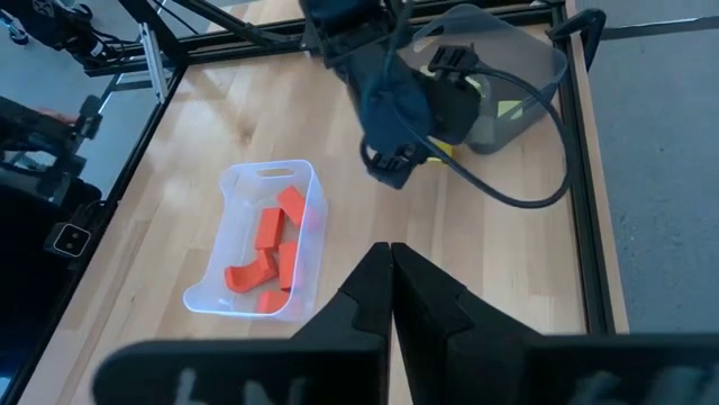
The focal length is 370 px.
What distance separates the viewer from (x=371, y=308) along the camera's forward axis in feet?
0.21

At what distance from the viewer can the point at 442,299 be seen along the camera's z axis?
0.228 ft

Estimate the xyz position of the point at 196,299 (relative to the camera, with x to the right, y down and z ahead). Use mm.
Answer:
(-191, 115, 425)

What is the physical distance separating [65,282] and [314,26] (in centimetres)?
58.6

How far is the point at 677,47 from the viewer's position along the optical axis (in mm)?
1391

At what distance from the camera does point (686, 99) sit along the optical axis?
1.28 metres

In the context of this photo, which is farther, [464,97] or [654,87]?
[654,87]

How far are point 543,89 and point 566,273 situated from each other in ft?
0.83

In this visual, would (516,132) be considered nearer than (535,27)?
Yes

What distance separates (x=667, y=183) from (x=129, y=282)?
149.7 centimetres

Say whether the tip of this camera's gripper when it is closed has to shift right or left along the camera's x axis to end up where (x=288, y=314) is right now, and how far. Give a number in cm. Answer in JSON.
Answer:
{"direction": "left", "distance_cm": 8.8}

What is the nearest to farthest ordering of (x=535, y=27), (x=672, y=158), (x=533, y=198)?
(x=533, y=198), (x=535, y=27), (x=672, y=158)

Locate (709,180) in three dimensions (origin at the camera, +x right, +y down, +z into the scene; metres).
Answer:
(1.112, -0.068, 1.135)

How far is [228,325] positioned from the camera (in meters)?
0.47

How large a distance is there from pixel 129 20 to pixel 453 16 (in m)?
0.75

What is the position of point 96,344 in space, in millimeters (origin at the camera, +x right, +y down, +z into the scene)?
(-377, 205, 515)

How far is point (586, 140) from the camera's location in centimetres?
45.2

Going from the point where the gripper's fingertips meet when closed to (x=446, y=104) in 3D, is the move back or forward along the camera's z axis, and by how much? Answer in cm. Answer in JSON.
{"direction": "forward", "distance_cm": 25.8}

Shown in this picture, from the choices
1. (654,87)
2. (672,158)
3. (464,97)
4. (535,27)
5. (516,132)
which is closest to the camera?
(464,97)

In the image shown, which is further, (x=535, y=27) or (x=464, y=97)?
(x=535, y=27)

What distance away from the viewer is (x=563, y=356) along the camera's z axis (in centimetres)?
3.4

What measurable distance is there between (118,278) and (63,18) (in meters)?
0.58

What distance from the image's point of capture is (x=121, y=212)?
24.82 inches

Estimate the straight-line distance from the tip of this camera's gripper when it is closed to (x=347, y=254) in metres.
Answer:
0.37

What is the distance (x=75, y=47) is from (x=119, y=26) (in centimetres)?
11.1

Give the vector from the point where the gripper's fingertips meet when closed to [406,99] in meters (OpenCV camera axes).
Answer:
(0.031, -0.108, 0.207)

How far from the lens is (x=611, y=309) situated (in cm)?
35.5
